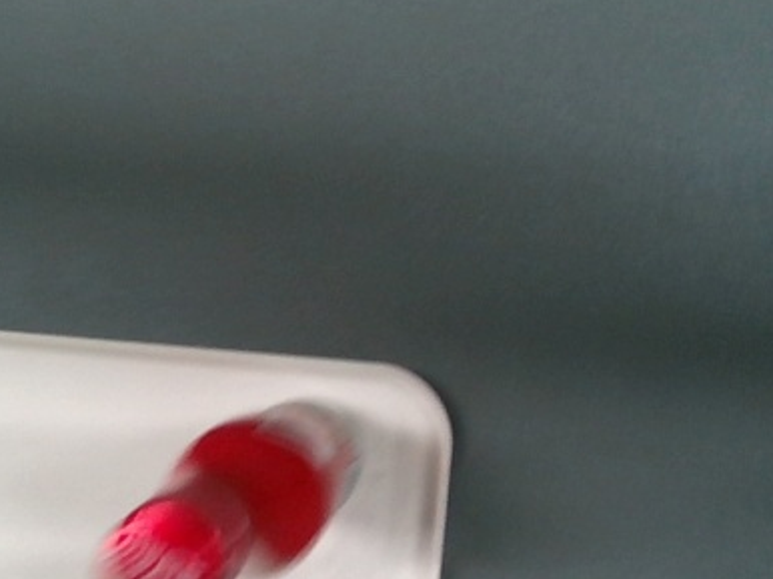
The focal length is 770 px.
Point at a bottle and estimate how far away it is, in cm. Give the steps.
Location: (261, 481)
Opposite edges: (182, 457), (295, 559)
Span in the image = √((295 − 182)² + (559 − 457)²) = 152 px
Physical span ≈ 5.2 cm
Distance = focal length × physical span / span in the image = 770 × 5.2 / 152 = 26.3 cm
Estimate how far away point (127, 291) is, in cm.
36.3
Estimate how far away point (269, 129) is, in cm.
35.2
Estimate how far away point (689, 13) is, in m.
0.328
